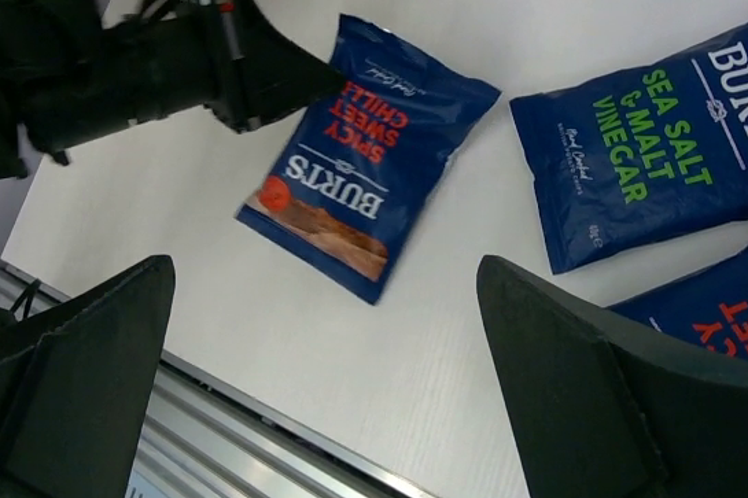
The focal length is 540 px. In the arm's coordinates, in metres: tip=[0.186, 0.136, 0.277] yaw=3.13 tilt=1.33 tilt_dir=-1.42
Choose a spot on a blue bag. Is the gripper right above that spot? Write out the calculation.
Blue bag: pixel (645, 154)
Going straight down, the gripper lands at: (542, 358)
Offset right in the image ≈ 0.087 m
Offset up in the image ≈ 0.112 m
Image right, in the arm's axes = (cos(yaw), sin(yaw)) = (cos(3.13), sin(3.13)) = (-1.000, 0.012)
Image up, in the arm's axes = (-sin(yaw), cos(yaw)) = (-0.012, -1.000)
Move = offset right × image right + offset up × image up = 0.087 × (-1.000, 0.012) + 0.112 × (-0.012, -1.000) = (-0.088, -0.111) m
Goal = tip + move = (0.186, 0.136) + (-0.088, -0.111) = (0.098, 0.025) m
Distance to move = √((-0.088)² + (-0.111)²) = 0.142 m
Lined up (within 0.02 m)? 0.142 ≥ 0.02, so no
